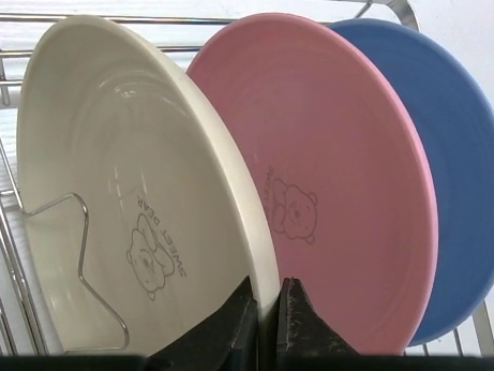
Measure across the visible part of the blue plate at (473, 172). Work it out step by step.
Actual span ~ 14.8 cm
Edge pixels: (403, 26), (474, 309)
Apparent span = sqrt((474 - 403)**2 + (309 - 26)**2) = 292 px
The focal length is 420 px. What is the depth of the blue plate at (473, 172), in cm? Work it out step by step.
Distance from the camera = focal length * actual span / apparent span = 420 * 14.8 / 292 = 21.3 cm
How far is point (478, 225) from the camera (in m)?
0.21
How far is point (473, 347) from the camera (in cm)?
49.9
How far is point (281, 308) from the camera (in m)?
0.11
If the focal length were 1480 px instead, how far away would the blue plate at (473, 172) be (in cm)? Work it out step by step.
Distance from the camera = focal length * actual span / apparent span = 1480 * 14.8 / 292 = 75.0 cm
